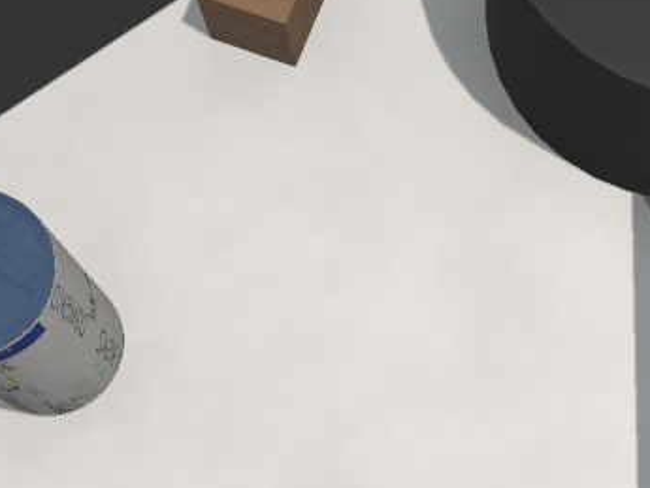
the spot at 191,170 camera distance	26.0 inches
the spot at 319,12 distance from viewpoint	26.8 inches
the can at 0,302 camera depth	20.4 inches
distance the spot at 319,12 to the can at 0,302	9.5 inches
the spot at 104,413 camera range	24.7 inches
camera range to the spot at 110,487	24.2 inches
